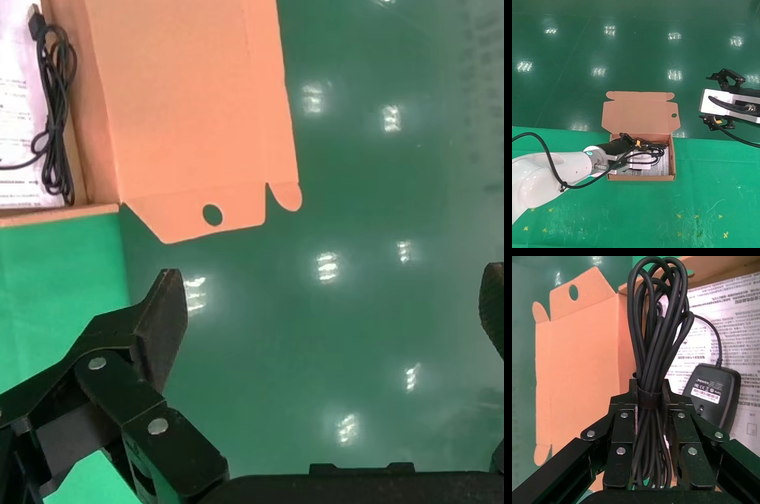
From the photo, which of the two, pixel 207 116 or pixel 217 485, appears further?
pixel 207 116

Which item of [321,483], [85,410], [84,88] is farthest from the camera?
[84,88]

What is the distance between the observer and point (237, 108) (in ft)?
1.68

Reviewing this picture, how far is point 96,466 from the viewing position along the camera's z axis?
45.4 cm

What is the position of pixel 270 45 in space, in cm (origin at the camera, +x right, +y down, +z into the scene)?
(2.4, -24.7, 56.1)

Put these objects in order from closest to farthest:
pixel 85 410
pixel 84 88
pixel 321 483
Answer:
pixel 321 483, pixel 85 410, pixel 84 88

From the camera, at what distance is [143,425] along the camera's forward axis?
0.276 ft

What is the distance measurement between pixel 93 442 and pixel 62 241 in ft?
1.24

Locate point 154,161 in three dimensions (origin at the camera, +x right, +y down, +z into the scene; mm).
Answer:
(-87, -82, 437)

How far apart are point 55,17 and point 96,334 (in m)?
0.42

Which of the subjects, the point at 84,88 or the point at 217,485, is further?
the point at 84,88

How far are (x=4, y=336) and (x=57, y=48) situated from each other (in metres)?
0.25

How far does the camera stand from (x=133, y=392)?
0.09m

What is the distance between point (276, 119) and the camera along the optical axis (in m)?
0.56

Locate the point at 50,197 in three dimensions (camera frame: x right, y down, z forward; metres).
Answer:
(-0.179, -0.049, 0.439)

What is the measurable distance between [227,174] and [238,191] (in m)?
0.02

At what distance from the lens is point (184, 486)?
0.07m

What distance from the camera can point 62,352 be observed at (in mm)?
446

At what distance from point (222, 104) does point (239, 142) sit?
0.04m

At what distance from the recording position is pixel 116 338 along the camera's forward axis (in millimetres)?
112

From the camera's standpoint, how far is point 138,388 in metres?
0.09

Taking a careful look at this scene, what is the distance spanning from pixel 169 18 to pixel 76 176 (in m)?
0.17

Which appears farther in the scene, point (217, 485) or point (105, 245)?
point (105, 245)
